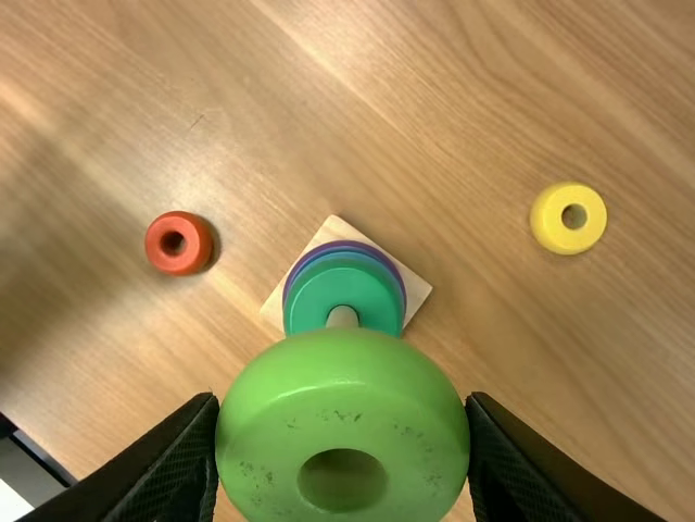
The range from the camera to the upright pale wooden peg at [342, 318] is 18 cm.
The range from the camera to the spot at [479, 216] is 29 cm.
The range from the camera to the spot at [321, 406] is 8 cm.
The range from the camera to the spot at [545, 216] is 27 cm.
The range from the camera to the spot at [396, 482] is 9 cm.
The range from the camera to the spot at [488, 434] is 8 cm.
